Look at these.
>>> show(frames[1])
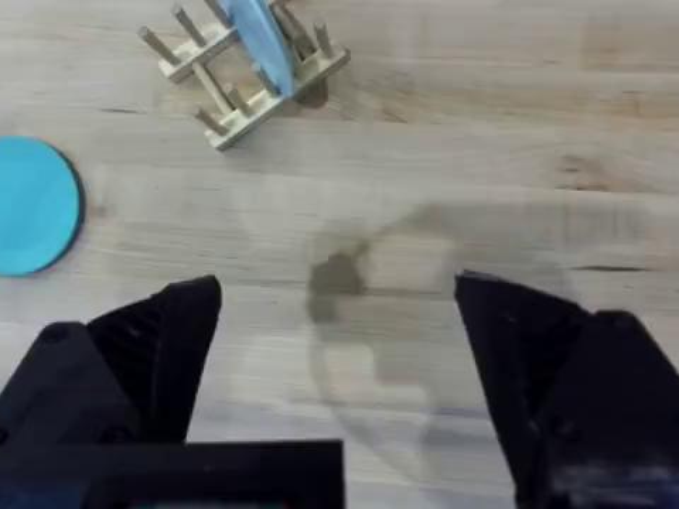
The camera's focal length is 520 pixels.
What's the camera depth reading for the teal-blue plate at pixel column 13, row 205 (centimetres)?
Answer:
42.7 cm
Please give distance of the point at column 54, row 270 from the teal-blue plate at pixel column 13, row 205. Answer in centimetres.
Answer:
6.4 cm
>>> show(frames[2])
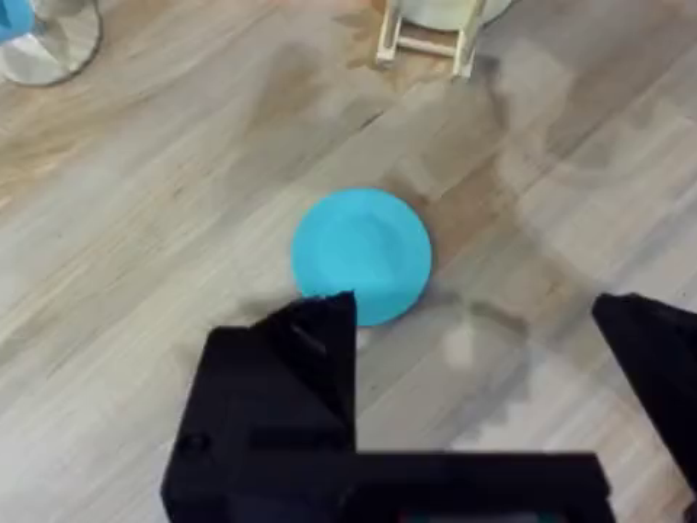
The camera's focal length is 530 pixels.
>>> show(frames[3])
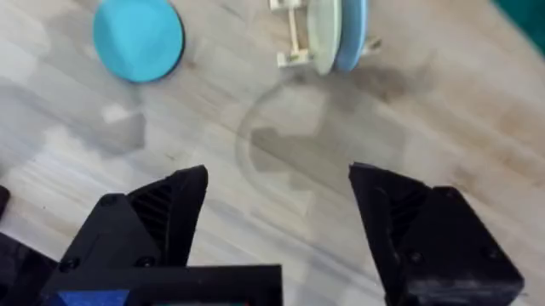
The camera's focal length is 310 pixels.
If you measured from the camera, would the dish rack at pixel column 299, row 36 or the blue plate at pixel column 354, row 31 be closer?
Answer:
the blue plate
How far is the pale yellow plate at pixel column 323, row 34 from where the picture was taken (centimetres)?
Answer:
33.0 cm
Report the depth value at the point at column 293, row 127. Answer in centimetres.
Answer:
41.2 cm
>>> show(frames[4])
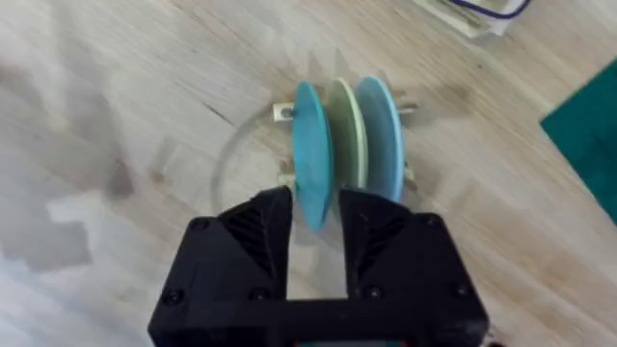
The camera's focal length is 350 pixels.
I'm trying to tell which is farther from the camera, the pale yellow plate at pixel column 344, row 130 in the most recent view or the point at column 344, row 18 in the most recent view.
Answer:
the point at column 344, row 18 in the most recent view
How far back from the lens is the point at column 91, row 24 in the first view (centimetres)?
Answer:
42.5 cm
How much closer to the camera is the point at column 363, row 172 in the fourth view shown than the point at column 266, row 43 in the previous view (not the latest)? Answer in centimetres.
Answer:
16.1 cm
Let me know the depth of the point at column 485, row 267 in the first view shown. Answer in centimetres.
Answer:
40.0 cm
